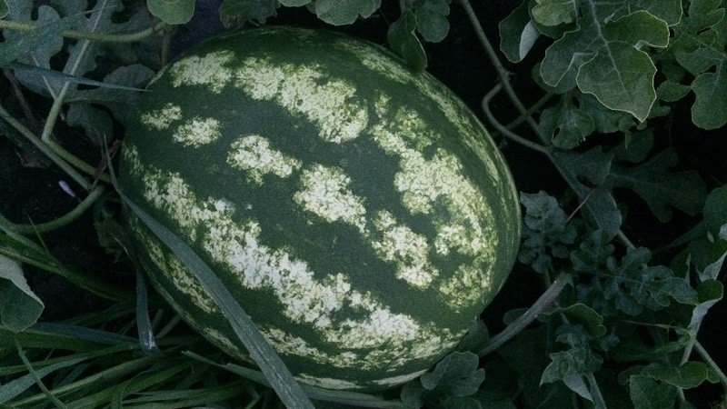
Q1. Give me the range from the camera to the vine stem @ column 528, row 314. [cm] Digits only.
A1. 98.1

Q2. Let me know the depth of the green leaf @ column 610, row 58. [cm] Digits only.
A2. 87.4

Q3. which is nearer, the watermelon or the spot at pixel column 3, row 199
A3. watermelon

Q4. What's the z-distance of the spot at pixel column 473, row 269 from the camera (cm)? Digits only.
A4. 87.0

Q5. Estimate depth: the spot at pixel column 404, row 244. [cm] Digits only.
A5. 84.4

